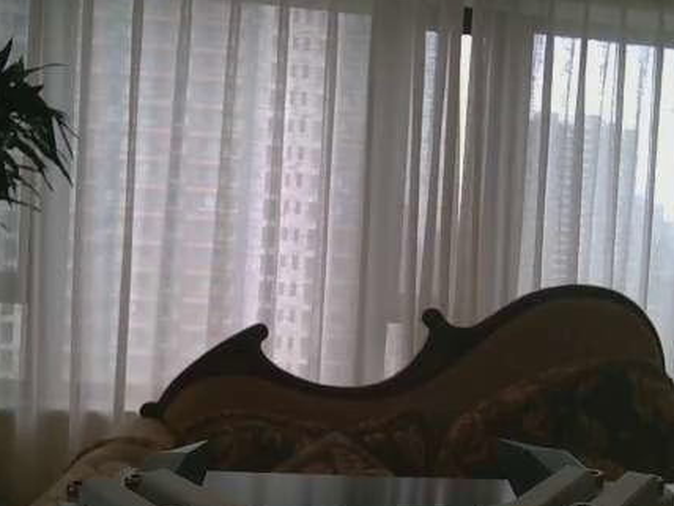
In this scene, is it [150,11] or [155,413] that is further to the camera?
[150,11]

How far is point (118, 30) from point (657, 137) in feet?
7.434

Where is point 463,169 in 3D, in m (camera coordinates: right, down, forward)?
(0.522, -0.341, 2.629)

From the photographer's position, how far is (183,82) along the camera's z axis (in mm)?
2464

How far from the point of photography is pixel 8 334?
2.333 m

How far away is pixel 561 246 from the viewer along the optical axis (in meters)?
2.669

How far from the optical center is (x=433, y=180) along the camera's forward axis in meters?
2.596

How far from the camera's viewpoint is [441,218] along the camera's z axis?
102.32 inches

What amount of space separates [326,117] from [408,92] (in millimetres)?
354

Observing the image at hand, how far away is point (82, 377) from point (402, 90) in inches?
67.15

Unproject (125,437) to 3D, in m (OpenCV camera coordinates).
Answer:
(-0.543, 0.471, 1.537)

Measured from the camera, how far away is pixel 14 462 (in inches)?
90.74

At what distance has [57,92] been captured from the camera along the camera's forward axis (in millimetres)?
2408

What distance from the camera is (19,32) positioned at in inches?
94.55

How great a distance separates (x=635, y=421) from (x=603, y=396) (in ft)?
0.351

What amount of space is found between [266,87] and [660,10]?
1.728m

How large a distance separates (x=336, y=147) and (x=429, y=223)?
48.6cm

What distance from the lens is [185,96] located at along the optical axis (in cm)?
246.6

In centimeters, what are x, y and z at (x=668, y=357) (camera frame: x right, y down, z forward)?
(143.0, 45.1, 267.1)

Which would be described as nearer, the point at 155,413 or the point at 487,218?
the point at 155,413
